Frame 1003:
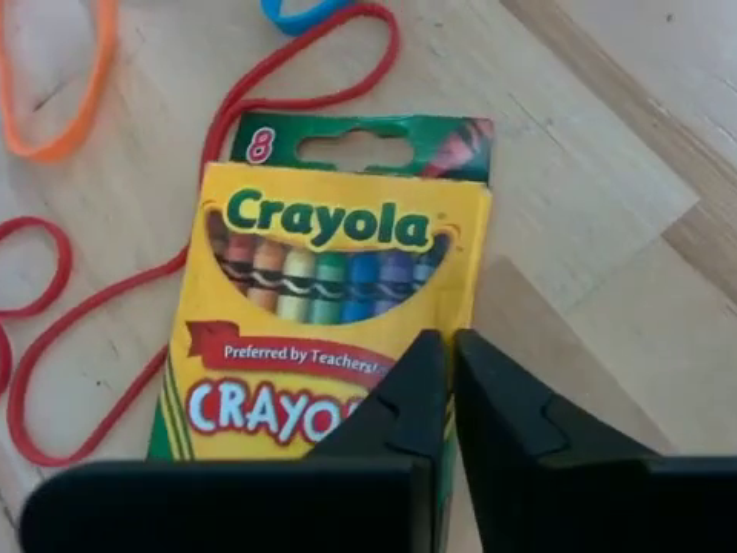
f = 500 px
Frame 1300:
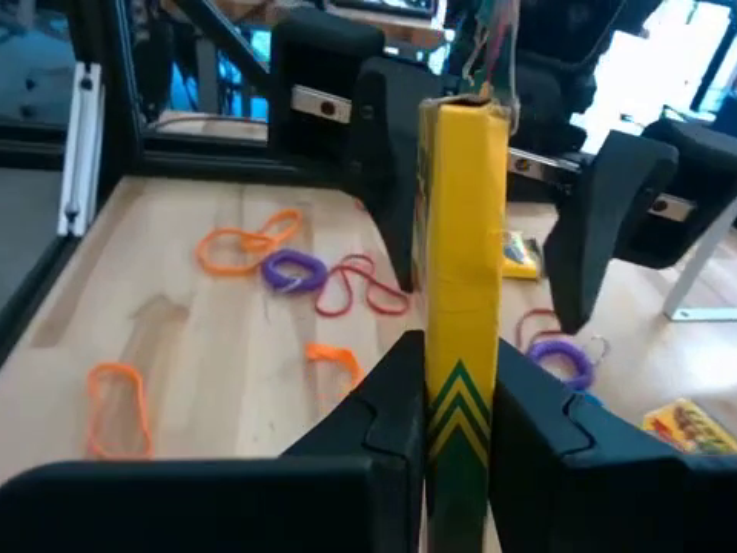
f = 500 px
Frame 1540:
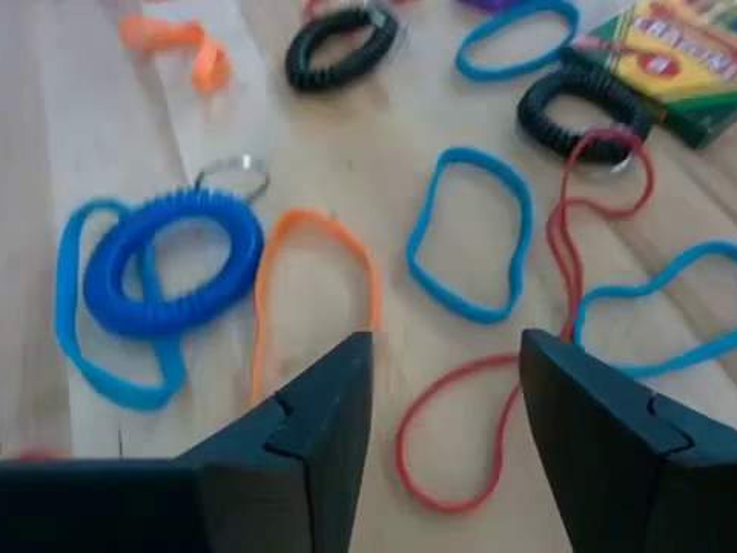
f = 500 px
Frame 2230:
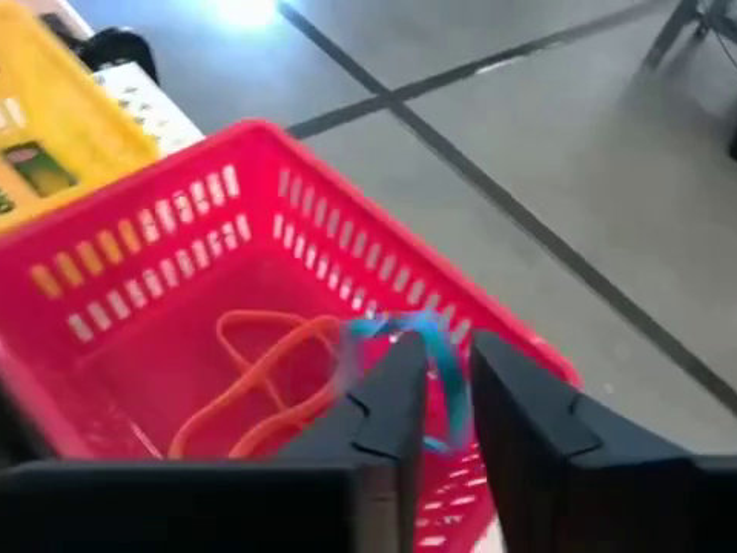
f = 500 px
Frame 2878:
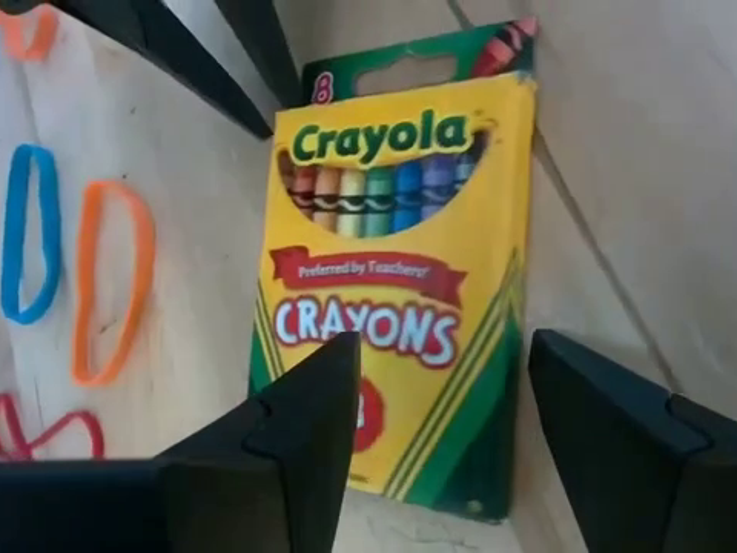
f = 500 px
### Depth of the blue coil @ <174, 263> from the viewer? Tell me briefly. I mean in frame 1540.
Roughly 16.9 centimeters.

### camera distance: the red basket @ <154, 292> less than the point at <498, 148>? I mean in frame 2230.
yes

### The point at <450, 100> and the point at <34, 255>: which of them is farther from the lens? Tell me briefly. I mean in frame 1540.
It's the point at <450, 100>.

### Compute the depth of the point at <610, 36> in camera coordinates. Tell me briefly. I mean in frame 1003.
Depth: 12.4 centimeters.

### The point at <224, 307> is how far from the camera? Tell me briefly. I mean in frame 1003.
Close to 12.5 centimeters.

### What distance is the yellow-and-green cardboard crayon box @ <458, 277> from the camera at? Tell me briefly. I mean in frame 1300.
Looks like 7.4 centimeters.

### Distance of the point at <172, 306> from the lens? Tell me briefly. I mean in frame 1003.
13.9 centimeters from the camera.

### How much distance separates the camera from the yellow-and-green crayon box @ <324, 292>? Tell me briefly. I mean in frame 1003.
Roughly 12.0 centimeters from the viewpoint.

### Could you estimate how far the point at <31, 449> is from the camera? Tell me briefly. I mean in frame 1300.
Its depth is about 27.2 centimeters.

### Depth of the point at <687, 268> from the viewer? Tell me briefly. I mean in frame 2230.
167.8 centimeters.

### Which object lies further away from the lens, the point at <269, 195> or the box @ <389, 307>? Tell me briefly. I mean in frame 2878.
That's the point at <269, 195>.

